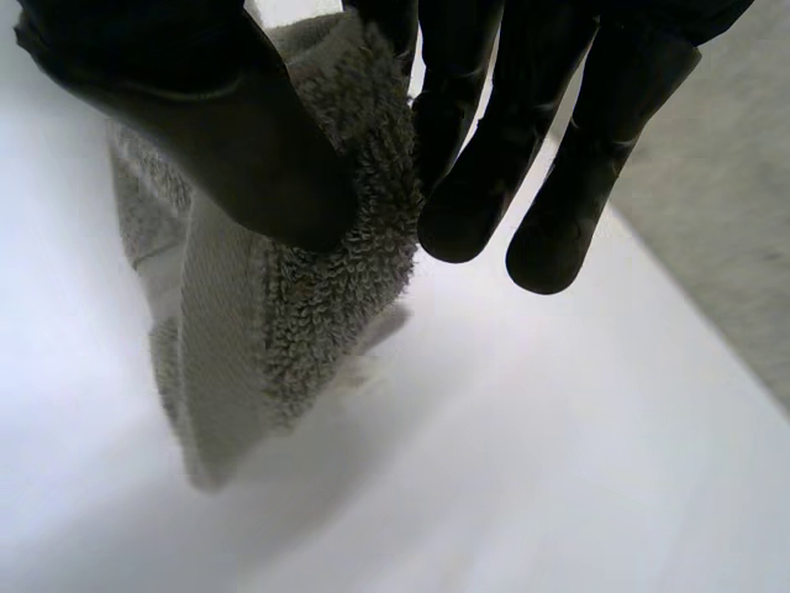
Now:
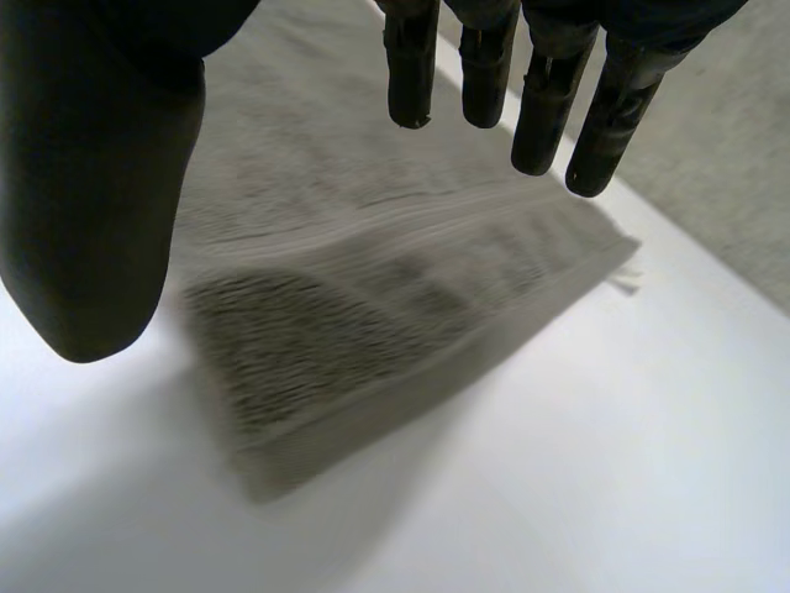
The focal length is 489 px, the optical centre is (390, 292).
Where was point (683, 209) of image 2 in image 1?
[665, 246]
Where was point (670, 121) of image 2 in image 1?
[665, 166]
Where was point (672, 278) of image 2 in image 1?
[619, 319]
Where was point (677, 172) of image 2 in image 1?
[664, 212]
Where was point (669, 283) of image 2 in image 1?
[614, 324]
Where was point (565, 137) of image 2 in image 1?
hidden
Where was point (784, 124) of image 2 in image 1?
[761, 187]
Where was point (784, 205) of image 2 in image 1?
[751, 259]
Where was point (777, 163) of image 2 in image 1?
[750, 221]
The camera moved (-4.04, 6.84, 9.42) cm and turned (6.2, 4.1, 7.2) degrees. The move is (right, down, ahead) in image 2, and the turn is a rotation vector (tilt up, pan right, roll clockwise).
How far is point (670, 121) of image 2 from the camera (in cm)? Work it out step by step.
Match in image 1: (665, 166)
Lens distortion: small
With the camera's turn undone = (665, 166) rotated by (-6.2, -4.1, -7.2) degrees = (601, 195)
Parallax in y = 195 - 121 = 74 px
Pixels from centre = 195 - 292 = -97 px
Depth = (focal length * move down - pixels from centre * move ahead) / parallax = (489 * 6.84 - (-97) * 9.42) / 74 = (3344.76 - (-913.74)) / 74 = 4258.5 / 74 = 57.5 cm
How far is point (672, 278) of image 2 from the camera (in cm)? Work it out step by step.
Match in image 1: (619, 319)
Lens distortion: small
With the camera's turn undone = (619, 319) rotated by (-6.2, -4.1, -7.2) degrees = (584, 345)
Parallax in x = 584 - 672 = -88 px
Pixels from centre = 584 - 390 = 194 px
Depth = (focal length * move right - pixels from centre * move ahead) / parallax = (489 * (-4.04) - 194 * 9.42) / (-88) = (-1975.56 - 1827.48) / (-88) = -3803.04 / (-88) = 43.2 cm
